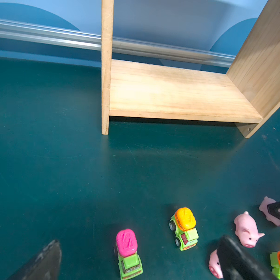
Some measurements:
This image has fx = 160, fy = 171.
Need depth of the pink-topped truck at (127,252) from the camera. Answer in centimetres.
18.4cm.
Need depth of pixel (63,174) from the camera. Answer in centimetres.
26.6cm.
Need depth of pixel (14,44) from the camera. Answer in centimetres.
44.6cm.
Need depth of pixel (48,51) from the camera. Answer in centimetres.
47.3cm.
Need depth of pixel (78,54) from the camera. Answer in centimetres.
49.3cm.
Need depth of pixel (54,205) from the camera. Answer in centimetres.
23.1cm.
